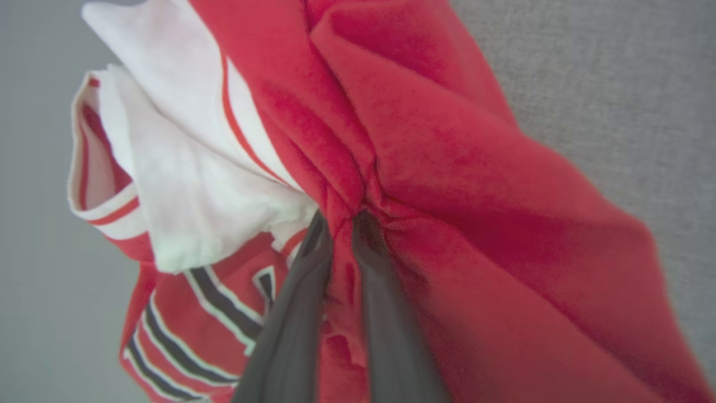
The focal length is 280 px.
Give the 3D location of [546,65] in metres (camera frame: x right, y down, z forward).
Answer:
(0.080, -0.053, 0.111)

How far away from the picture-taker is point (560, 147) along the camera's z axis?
0.112m

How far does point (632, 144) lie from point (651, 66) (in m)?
0.032

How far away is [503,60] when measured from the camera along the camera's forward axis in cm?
11.5

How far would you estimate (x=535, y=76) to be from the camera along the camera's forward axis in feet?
0.369

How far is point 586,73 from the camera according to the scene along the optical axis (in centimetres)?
10.8

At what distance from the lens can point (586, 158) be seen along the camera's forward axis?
110 millimetres

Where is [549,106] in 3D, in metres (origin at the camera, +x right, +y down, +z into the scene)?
(0.081, -0.036, 0.112)

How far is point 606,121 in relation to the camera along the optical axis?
0.353 feet

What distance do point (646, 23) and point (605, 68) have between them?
0.082ft

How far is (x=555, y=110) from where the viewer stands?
112 mm

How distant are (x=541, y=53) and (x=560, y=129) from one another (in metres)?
0.033

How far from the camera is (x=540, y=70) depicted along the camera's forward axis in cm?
11.2

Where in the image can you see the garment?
(447, 168)
